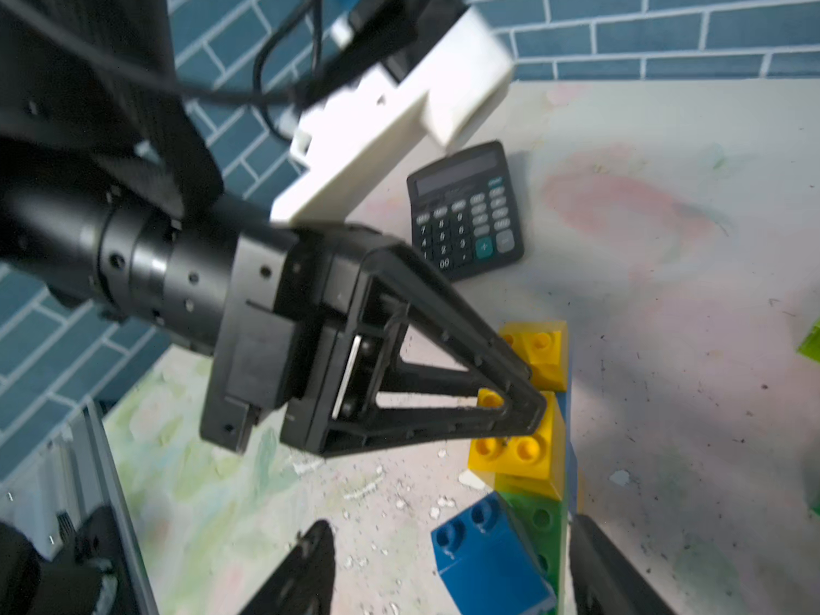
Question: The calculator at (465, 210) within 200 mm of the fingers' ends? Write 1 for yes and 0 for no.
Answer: 0

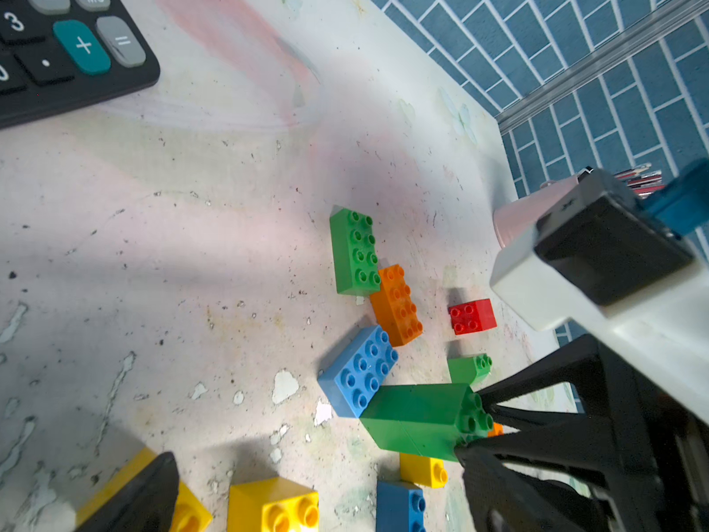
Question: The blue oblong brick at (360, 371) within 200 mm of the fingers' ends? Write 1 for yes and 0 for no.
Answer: 1

